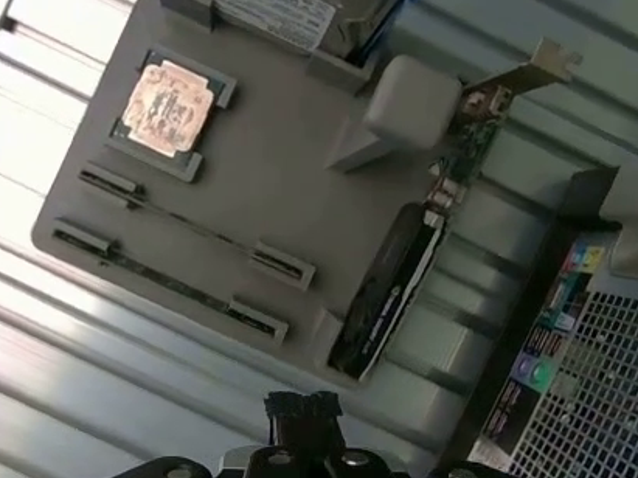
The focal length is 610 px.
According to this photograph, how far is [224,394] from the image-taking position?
0.369 metres

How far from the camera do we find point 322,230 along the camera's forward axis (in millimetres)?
364

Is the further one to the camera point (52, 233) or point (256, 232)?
point (256, 232)

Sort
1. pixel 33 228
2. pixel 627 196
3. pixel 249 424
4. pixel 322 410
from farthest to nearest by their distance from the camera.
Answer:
pixel 249 424 → pixel 33 228 → pixel 627 196 → pixel 322 410

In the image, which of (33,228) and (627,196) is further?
(33,228)

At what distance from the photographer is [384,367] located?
380 mm

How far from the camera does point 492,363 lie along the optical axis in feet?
1.225

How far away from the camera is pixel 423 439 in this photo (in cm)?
38.4

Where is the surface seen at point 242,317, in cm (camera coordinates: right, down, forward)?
(-4.3, 4.4, 34.2)

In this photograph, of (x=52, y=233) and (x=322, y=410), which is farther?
(x=52, y=233)

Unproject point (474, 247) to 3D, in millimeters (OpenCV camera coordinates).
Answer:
(94, 5, 388)

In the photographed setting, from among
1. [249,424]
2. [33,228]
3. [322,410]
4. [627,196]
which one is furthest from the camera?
[249,424]

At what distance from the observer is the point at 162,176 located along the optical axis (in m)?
0.350

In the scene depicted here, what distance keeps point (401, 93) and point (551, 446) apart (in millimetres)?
191

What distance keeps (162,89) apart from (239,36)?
0.187ft

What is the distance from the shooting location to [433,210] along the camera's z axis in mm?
313

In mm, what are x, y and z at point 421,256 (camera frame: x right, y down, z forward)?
(48, 8, 298)

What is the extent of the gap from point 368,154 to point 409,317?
0.131m

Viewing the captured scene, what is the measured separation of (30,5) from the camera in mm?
345

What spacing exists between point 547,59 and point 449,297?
0.169 metres

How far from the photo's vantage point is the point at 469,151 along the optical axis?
0.315 meters

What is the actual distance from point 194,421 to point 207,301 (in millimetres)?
81

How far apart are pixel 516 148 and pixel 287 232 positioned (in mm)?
151
